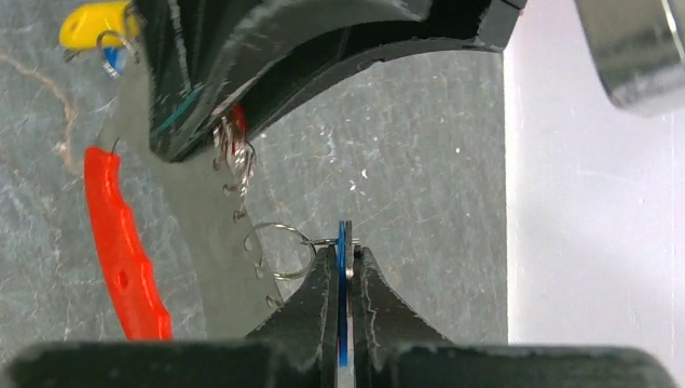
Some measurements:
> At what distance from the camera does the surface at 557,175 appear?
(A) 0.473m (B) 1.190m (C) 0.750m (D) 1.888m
C
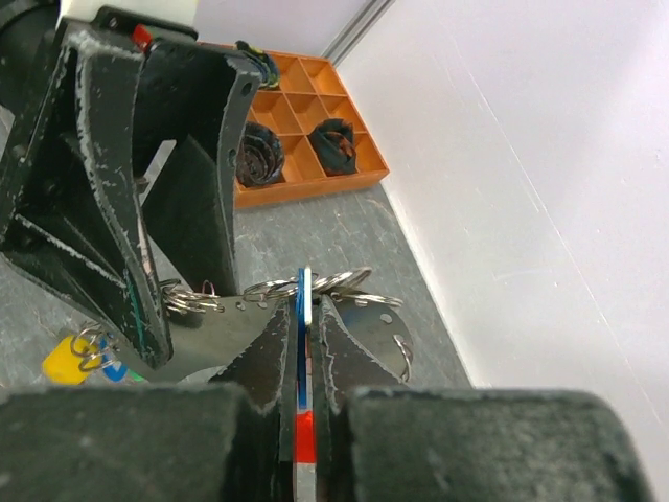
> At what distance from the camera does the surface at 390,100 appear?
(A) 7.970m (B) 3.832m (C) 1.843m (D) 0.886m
D
